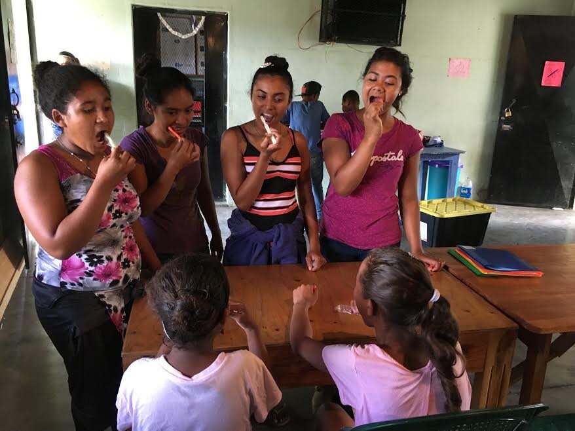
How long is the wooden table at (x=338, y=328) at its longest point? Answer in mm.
It measures roughly 1251mm.
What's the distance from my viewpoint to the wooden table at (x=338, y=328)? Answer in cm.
218cm or so.
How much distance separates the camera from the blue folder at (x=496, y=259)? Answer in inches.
Roughly 101in.
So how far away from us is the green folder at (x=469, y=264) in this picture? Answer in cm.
Roughly 256cm.
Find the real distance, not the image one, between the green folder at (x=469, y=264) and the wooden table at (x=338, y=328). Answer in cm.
Just about 66cm.
